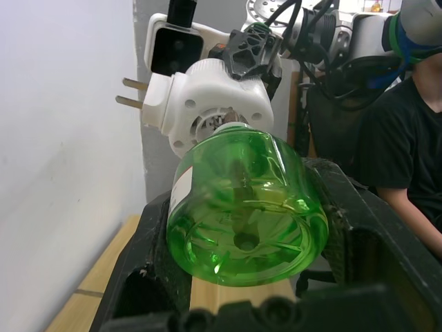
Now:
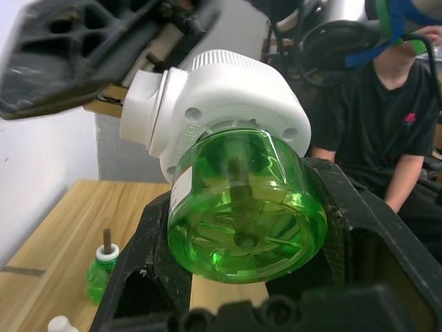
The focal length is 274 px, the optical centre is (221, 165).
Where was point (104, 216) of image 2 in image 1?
hidden
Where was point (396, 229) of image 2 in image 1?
on the gripper
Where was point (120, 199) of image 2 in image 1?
hidden
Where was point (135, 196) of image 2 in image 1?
hidden
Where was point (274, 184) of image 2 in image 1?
moved
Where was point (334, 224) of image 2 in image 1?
on the gripper
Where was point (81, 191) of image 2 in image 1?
[134, 225]
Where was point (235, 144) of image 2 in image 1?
moved
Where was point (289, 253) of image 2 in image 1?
on the gripper
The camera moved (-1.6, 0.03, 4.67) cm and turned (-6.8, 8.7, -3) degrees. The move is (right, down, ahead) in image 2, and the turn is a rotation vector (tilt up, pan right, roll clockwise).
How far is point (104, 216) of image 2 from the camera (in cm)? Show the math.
Same point in image 1: hidden, so can't triangulate
Depth by eye ≈ 40.8 cm
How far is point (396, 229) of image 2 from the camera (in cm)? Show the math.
Same point in image 1: it moves with the camera, so can't triangulate
Depth by eye ≈ 6.1 cm
